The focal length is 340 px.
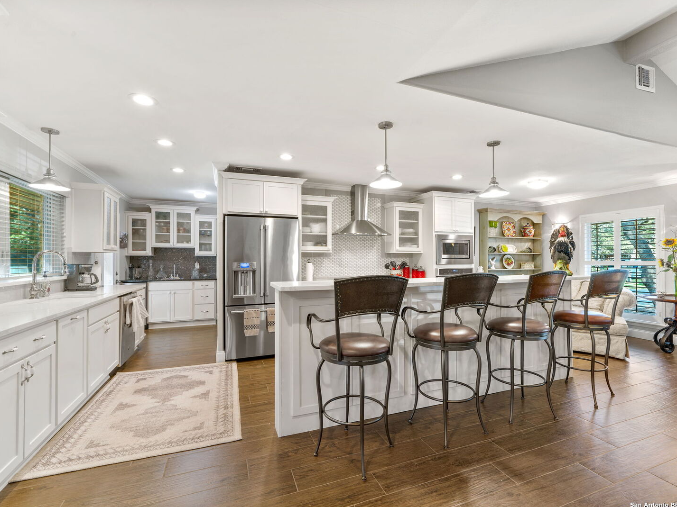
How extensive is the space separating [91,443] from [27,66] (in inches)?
97.8

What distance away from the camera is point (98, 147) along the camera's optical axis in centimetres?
367

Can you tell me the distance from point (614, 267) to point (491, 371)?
15.7 ft

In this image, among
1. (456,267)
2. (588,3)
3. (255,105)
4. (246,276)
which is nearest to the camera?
(588,3)

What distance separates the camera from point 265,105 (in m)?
2.70

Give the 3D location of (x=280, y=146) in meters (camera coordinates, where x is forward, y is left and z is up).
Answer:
(3.66, 0.62, 1.16)

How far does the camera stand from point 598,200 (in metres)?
6.00

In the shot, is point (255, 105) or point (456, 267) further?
point (456, 267)

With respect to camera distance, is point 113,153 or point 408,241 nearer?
point 113,153

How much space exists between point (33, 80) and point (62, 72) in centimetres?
29

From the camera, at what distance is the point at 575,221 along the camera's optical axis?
20.9 feet

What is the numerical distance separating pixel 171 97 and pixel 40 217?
2.22 m

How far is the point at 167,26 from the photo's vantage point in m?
1.78

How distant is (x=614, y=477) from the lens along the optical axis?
1823 mm

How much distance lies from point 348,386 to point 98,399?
2.33 metres

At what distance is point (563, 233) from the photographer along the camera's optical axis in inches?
250

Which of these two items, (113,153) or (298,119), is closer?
(298,119)

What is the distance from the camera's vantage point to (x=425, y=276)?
18.5 feet

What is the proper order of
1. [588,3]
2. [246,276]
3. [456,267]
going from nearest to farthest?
[588,3]
[246,276]
[456,267]

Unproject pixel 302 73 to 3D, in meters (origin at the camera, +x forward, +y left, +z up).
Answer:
(2.23, 0.23, 1.19)

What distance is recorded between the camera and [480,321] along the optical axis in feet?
8.45

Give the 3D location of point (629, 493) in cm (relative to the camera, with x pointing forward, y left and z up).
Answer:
(170, -152, -125)

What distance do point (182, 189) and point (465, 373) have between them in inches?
206
